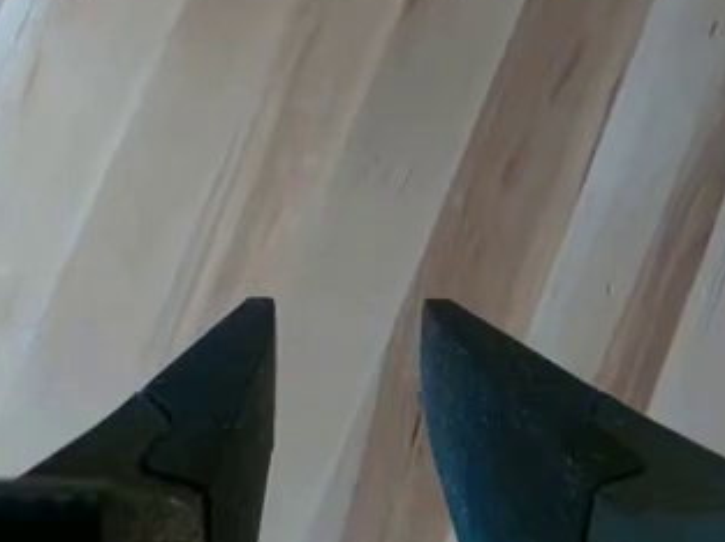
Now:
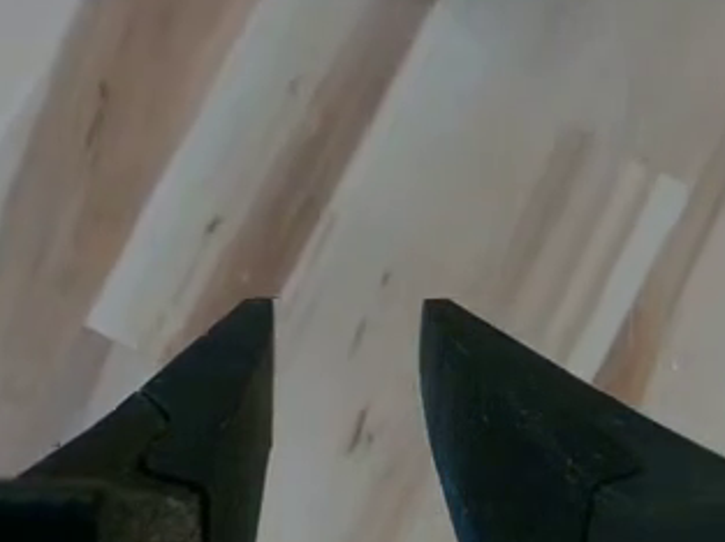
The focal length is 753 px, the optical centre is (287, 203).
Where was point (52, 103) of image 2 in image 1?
[379, 410]
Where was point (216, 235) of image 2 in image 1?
hidden
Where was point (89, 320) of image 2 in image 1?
out of view
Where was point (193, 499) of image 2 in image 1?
on the gripper
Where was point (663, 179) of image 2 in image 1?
out of view
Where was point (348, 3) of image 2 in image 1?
[610, 310]
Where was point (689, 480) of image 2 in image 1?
on the gripper
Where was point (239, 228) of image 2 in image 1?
hidden
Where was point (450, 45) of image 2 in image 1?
[706, 337]
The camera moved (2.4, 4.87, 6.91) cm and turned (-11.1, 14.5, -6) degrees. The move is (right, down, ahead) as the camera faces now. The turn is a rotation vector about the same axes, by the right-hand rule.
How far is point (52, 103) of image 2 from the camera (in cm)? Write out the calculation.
Same point in image 1: (379, 410)
Lens distortion: small
With the camera's turn undone = (379, 410) rotated by (11.1, -14.5, 6) degrees = (173, 258)
Shift in y = 258 - 103 = 155 px
Pixels from centre = 258 - 203 = 55 px
Depth = (focal length · move down - pixels from centre · move ahead) / shift = (753 · 4.87 - 55 · 6.91) / 155 = (3667.11 - 380.05) / 155 = 3287.06 / 155 = 21.2 cm
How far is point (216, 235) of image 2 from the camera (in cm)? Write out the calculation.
Same point in image 1: hidden, so can't triangulate
Estimated depth ≈ 20.9 cm
